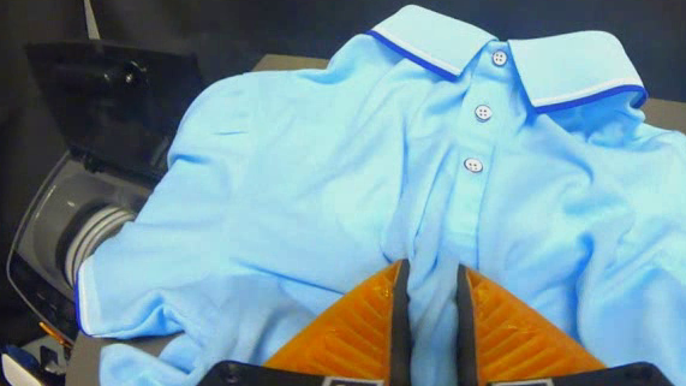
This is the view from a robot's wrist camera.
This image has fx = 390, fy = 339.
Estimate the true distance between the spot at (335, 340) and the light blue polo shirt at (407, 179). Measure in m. 0.090 m.
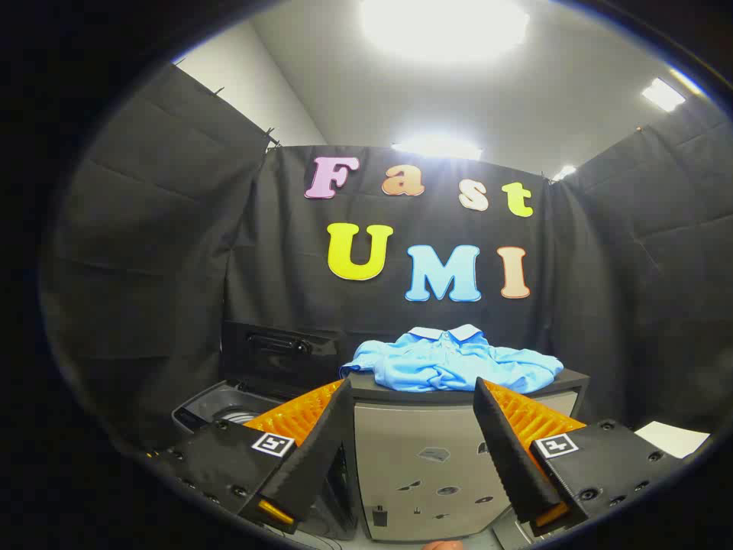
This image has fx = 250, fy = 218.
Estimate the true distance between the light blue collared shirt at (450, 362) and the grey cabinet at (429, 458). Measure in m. 0.179 m.
